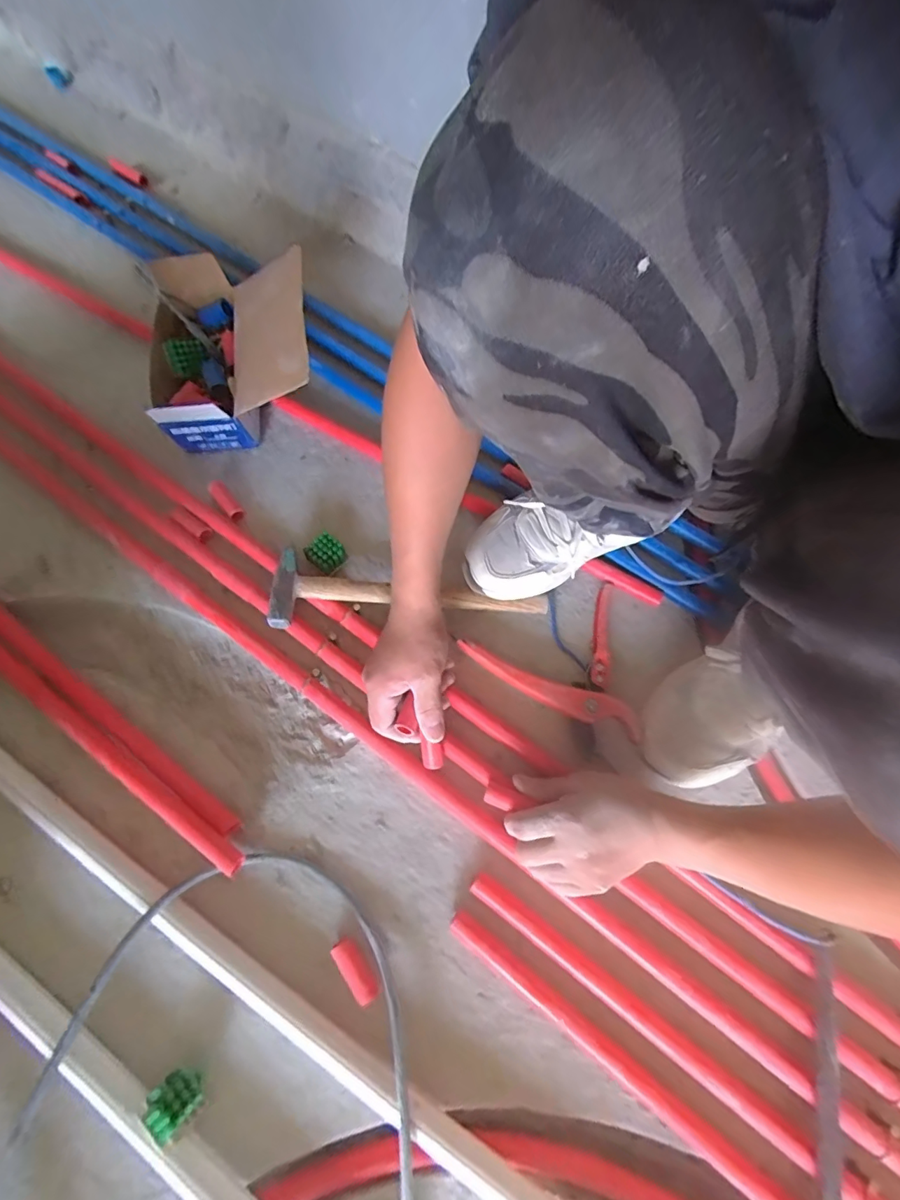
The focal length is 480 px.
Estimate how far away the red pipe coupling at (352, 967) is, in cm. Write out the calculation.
Edges: (338, 940), (373, 1002)
Real span across the view: about 6.3 cm
Span in pixels = sqrt((373 - 338)^2 + (1002 - 940)^2) = 71 px
Depth = focal length * real span / span in pixels = 480 * 6.3 / 71 = 42.6 cm
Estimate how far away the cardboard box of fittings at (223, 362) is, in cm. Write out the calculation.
Edges: (207, 252), (207, 453)
Real span across the view: about 25.2 cm
Span in pixels = 453 - 252 = 201 px
Depth = focal length * real span / span in pixels = 480 * 25.2 / 201 = 60.2 cm
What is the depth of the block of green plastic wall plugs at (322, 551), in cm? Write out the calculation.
Edges: (312, 540), (341, 568)
Real span across the view: about 4.8 cm
Span in pixels = sqrt((341 - 312)^2 + (568 - 540)^2) = 40 px
Depth = focal length * real span / span in pixels = 480 * 4.8 / 40 = 57.6 cm
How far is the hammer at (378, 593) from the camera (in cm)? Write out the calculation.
Edges: (266, 616), (546, 600)
Real span across the view: about 31.4 cm
Span in pixels = sqrt((546 - 266)^2 + (616 - 600)^2) = 280 px
Depth = focal length * real span / span in pixels = 480 * 31.4 / 280 = 53.8 cm
